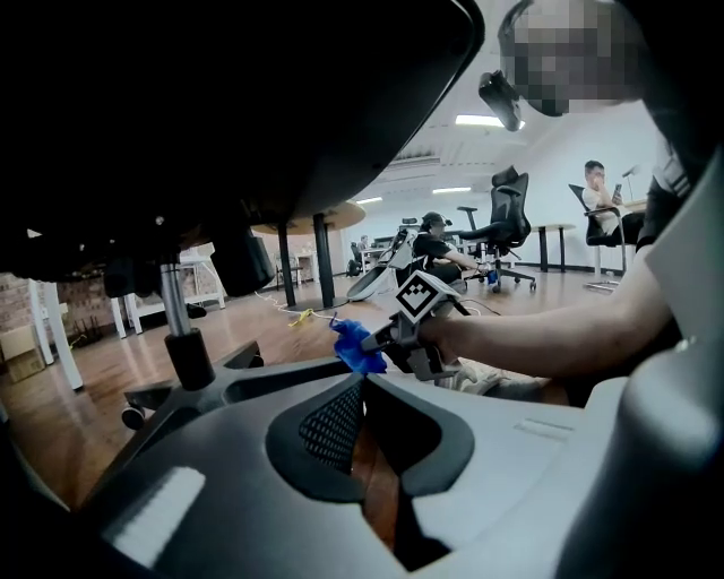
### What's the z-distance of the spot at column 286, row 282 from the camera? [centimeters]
about 139.1 cm

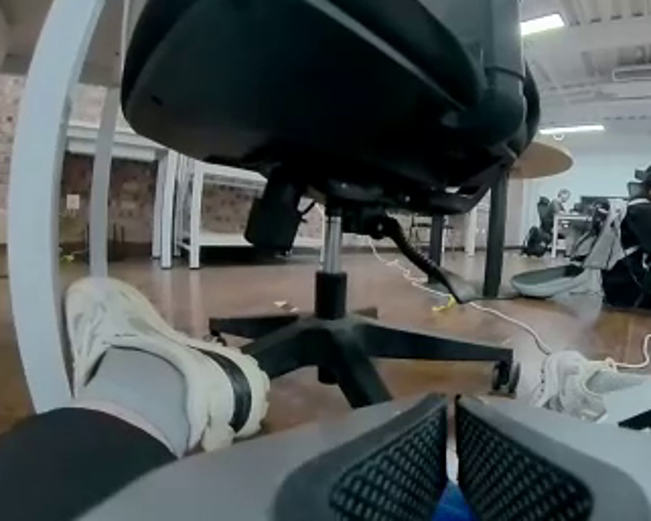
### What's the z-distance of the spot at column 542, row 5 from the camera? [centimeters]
about 210.4 cm

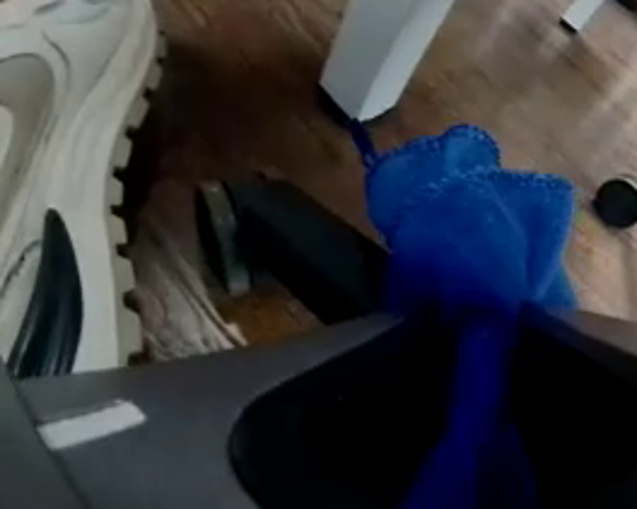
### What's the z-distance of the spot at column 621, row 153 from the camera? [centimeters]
about 40.9 cm

